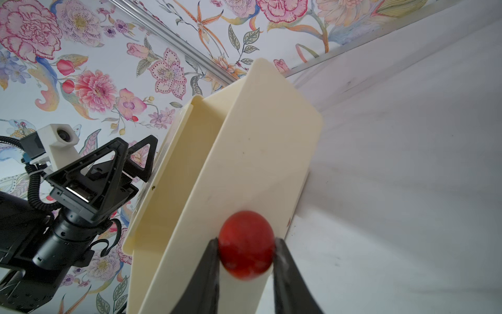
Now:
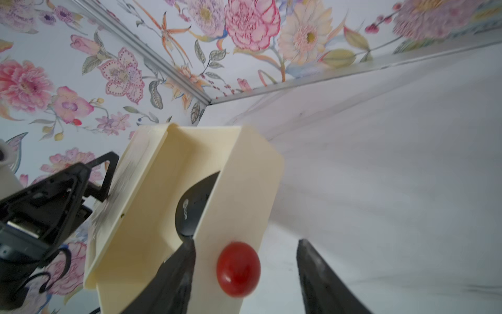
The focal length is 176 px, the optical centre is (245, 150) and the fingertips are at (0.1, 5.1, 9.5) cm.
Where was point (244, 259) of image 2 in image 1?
[253, 231]
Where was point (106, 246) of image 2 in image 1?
[140, 214]
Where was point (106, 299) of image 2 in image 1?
[137, 264]
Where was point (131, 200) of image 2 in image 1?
[163, 175]
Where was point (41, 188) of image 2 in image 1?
[90, 160]
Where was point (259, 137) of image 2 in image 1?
[280, 78]
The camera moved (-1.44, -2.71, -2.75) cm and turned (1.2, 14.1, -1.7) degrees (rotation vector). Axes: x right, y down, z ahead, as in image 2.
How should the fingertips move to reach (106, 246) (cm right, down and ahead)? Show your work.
In image 1: (140, 214)
Lens distortion: small
Corrected for the turn = (140, 214) rotated by (-1.2, -14.1, 1.7) degrees = (65, 228)
Shift in x = 65 − 106 = -41 px
Pixels from centre = 65 − 245 = -180 px
Depth = (focal length × move right − pixels from centre × move ahead) / shift = (176 × (-1.44) − (-180) × (-2.75)) / (-41) = (-253.44 − 495) / (-41) = -748.44 / (-41) = 18.3 cm
Right of the camera ≈ -14.5 cm
Down from the camera ≈ 9.3 cm
Offset = (right, down, depth) − fingertips = (-14.5, 9.3, 18.3) − (0.1, 5.1, 9.5) = (-14.6, 4.2, 8.8) cm
Between the fingers? no
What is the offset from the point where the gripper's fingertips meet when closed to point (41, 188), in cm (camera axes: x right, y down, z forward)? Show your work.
In image 1: (90, 160)
Lens distortion: small
Corrected for the turn = (90, 160) rotated by (-1.2, -14.1, 1.7) degrees = (-12, 161)
Shift in x = -12 − 41 = -53 px
Pixels from centre = -12 − 245 = -257 px
Depth = (focal length × move right − pixels from centre × move ahead) / shift = (176 × (-1.44) − (-257) × (-2.75)) / (-53) = (-253.44 − 706.75) / (-53) = -960.19 / (-53) = 18.1 cm
Right of the camera ≈ -21.1 cm
Down from the camera ≈ 3.7 cm
Offset = (right, down, depth) − fingertips = (-21.1, 3.7, 18.1) − (0.1, 5.1, 9.5) = (-21.2, -1.4, 8.6) cm
Between the fingers? no
